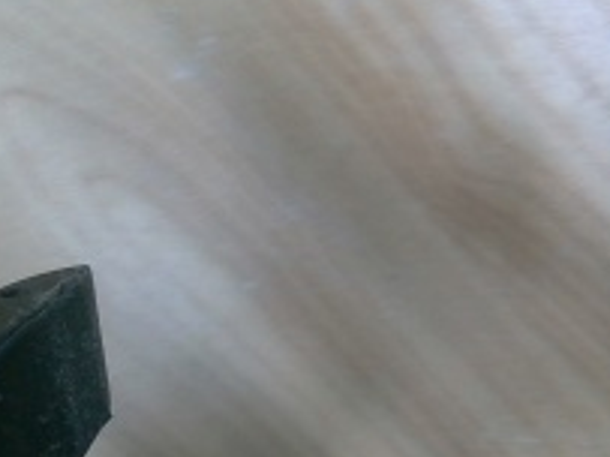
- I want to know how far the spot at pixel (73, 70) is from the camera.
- 12.9 cm
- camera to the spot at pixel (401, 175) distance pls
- 12.9 cm
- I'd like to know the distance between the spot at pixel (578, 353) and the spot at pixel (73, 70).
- 11.8 cm
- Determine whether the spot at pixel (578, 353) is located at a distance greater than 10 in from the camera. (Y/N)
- N
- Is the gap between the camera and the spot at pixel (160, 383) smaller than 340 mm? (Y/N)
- Y
